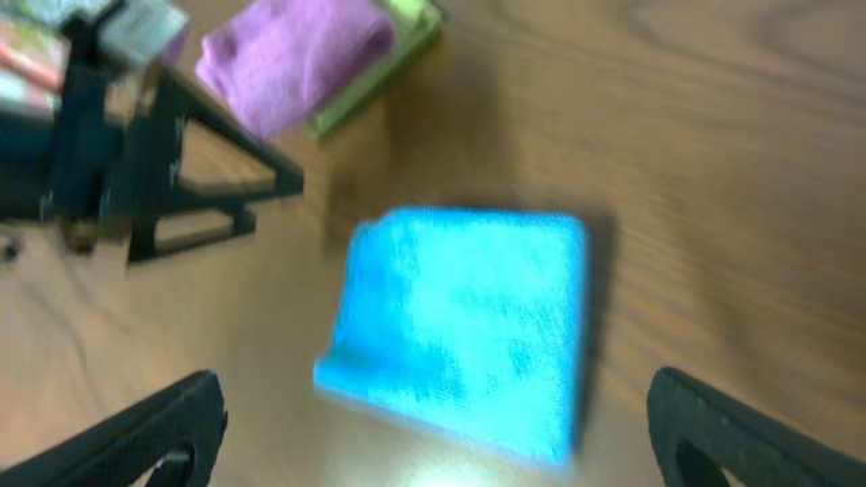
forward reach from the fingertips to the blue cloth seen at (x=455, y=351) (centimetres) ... 13
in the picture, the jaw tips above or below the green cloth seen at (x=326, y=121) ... below
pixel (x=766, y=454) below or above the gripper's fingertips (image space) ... below
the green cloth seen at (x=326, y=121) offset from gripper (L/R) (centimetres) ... 9 to the left
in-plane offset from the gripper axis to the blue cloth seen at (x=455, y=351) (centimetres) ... 1 to the right, 9 down
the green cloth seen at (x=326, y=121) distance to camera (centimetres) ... 39
